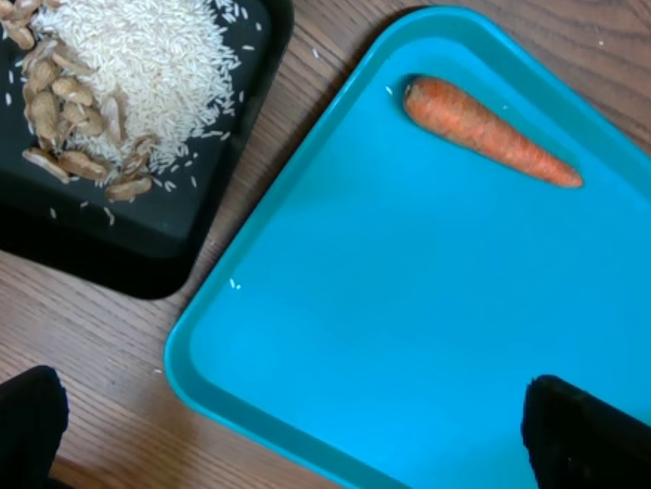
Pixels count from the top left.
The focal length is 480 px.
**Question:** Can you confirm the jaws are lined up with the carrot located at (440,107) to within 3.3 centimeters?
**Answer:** No.

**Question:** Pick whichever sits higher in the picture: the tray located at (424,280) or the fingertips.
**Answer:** The tray located at (424,280).

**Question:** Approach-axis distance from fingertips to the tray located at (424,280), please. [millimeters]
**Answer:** 206 millimeters.

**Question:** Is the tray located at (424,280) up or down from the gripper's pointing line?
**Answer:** Down.

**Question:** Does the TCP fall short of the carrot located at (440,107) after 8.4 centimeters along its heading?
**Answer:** Yes.

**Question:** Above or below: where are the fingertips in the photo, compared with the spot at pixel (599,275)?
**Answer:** Below.

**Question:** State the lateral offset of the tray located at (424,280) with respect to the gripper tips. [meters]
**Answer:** Right 0.087 meters.

